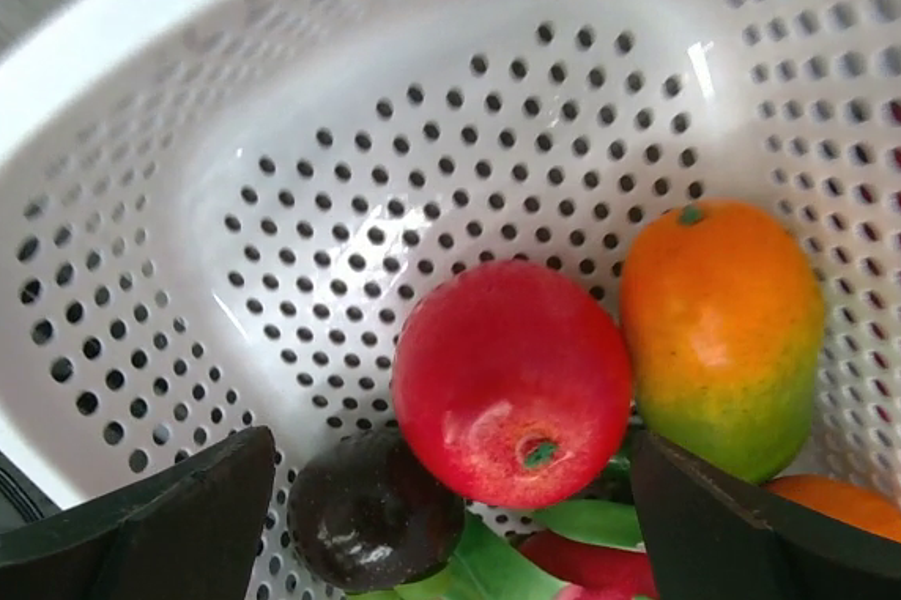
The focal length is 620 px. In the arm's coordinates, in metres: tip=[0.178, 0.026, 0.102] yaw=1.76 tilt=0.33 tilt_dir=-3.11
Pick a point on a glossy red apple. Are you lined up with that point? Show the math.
Glossy red apple: at (509, 383)
Where the gripper would land: (445, 377)
Gap right in the picture ~ 0.018 m
Gap up in the picture ~ 0.002 m
Picture right, in the arm's axes = (cos(yaw), sin(yaw)) = (cos(1.76), sin(1.76)) = (-0.188, 0.982)
Picture up, in the arm's axes = (-sin(yaw), cos(yaw)) = (-0.982, -0.188)
Move = gap right * picture right + gap up * picture up = 0.018 * (-0.188, 0.982) + 0.002 * (-0.982, -0.188) = (-0.005, 0.017) m
Target = tip + move = (0.178, 0.026) + (-0.005, 0.017) = (0.173, 0.043) m
Distance to move = sqrt((-0.005)**2 + 0.017**2) = 0.018 m
Lined up (within 0.02 m)? 0.018 < 0.02, so yes
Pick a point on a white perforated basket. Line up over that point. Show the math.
White perforated basket: at (270, 196)
Where the gripper would land: (445, 377)
Gap right in the picture ~ -0.056 m
Gap up in the picture ~ 0.035 m
Picture right, in the arm's axes = (cos(yaw), sin(yaw)) = (cos(1.76), sin(1.76)) = (-0.188, 0.982)
Picture up, in the arm's axes = (-sin(yaw), cos(yaw)) = (-0.982, -0.188)
Move = gap right * picture right + gap up * picture up = -0.056 * (-0.188, 0.982) + 0.035 * (-0.982, -0.188) = (-0.024, -0.062) m
Target = tip + move = (0.178, 0.026) + (-0.024, -0.062) = (0.154, -0.036) m
Distance to move = sqrt((-0.024)**2 + (-0.062)**2) = 0.066 m
Lined up before the move (within 0.02 m)? 0.066 >= 0.02, so no
